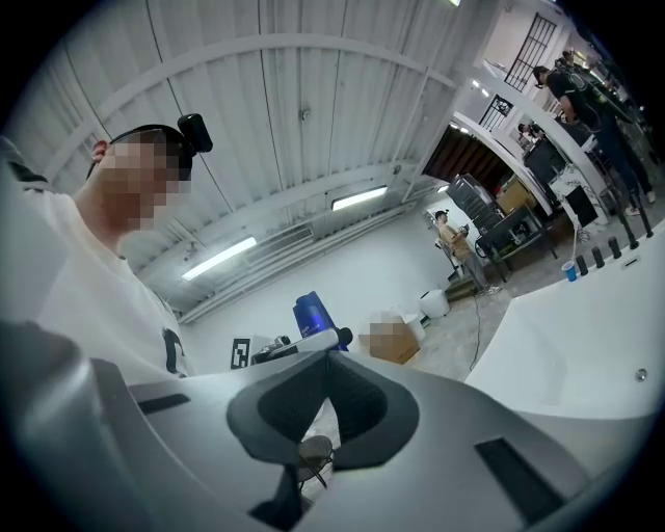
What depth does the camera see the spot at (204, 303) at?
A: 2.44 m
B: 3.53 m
A: 2.44 m
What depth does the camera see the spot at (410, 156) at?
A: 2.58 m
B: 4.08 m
A: 2.58 m
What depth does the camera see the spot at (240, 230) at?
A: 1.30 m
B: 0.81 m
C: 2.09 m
C: 2.09 m
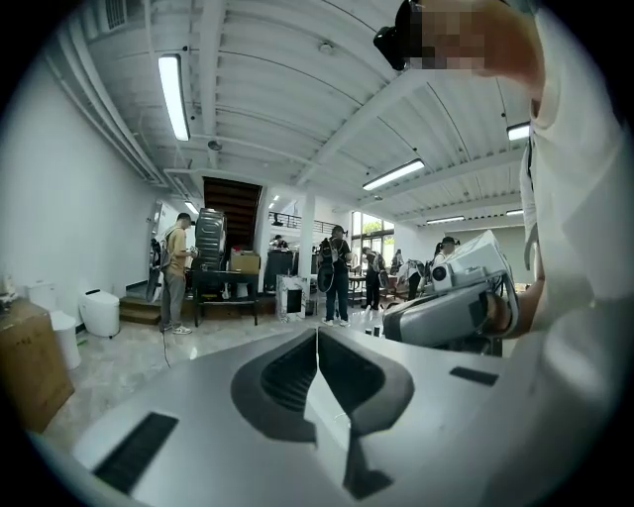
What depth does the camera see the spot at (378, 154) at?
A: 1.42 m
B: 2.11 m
B: 2.11 m
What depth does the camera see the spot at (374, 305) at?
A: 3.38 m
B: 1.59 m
A: 3.38 m
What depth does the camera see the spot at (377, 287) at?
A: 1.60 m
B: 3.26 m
B: 3.26 m
